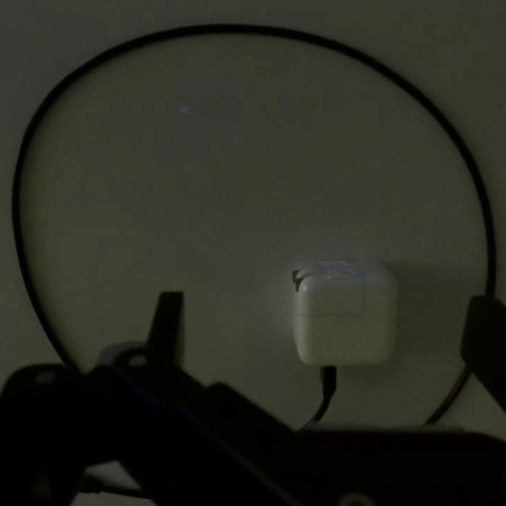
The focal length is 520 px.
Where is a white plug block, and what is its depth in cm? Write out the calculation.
Position in the image: (346, 290)
Edges: (345, 261), (345, 365)
Apparent size = 365 - 261 = 104 px
Actual size ~ 4.9 cm
Distance = focal length * actual size / apparent size = 520 * 4.9 / 104 = 24.5 cm
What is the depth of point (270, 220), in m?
0.253
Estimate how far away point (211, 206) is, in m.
0.251
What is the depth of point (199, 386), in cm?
9.9
